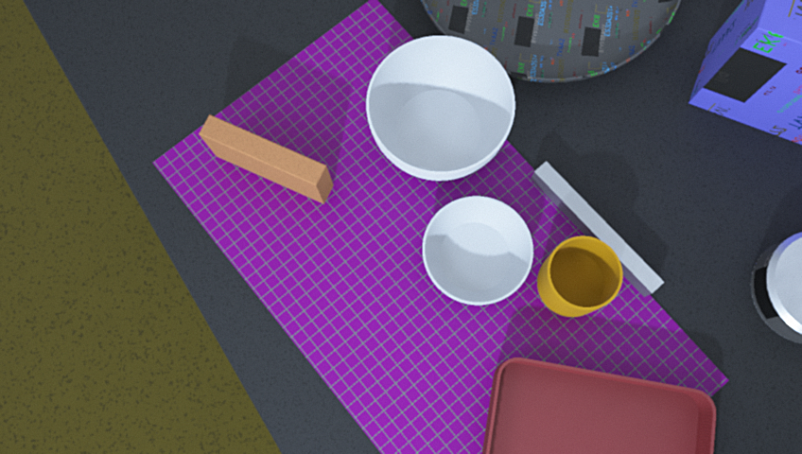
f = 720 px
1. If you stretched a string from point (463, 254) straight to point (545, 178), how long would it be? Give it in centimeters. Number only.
9
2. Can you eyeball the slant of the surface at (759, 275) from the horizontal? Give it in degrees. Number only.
90
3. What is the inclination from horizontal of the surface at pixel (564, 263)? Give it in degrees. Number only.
0
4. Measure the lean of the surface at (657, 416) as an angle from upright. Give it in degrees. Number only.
90
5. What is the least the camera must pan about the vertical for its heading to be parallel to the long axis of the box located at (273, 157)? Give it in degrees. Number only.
62
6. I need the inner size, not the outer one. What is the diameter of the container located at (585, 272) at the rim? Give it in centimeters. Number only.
5
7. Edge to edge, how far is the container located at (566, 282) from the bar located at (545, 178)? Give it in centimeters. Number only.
1
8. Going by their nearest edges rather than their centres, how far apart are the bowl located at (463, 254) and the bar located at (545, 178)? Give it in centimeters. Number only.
4
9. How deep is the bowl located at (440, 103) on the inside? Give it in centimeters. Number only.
5
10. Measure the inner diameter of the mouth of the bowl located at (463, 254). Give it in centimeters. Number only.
8
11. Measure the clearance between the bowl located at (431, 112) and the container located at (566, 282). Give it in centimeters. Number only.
8
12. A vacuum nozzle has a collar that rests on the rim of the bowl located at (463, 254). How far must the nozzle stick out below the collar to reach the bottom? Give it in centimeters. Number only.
3
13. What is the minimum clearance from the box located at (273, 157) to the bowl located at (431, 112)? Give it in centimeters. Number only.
4
